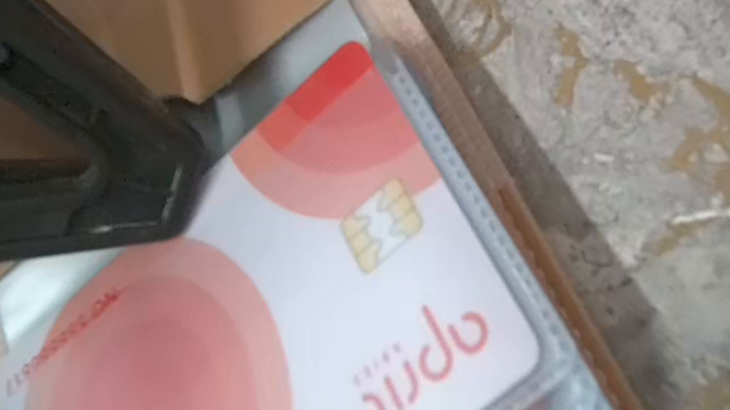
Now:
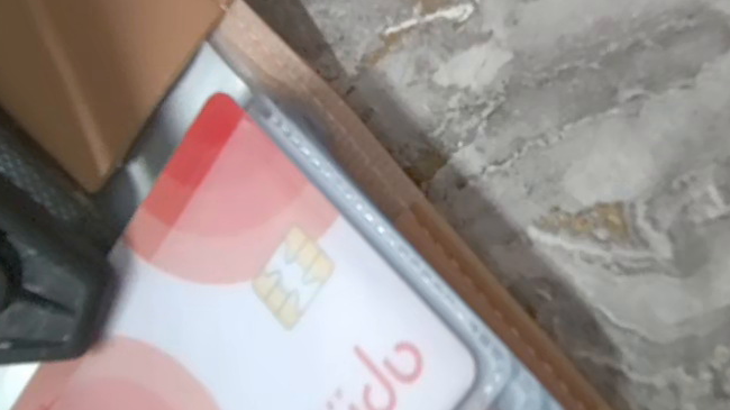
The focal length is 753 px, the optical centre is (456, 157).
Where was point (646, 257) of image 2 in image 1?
out of view
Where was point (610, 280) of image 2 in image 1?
out of view
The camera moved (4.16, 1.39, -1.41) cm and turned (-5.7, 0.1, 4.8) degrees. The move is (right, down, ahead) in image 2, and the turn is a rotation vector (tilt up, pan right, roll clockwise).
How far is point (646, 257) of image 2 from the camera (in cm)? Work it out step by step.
Same point in image 1: out of view, so can't triangulate
Depth by eye ≈ 9.9 cm
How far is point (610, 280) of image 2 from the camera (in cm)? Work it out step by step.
Same point in image 1: out of view, so can't triangulate
Depth by eye ≈ 10.0 cm
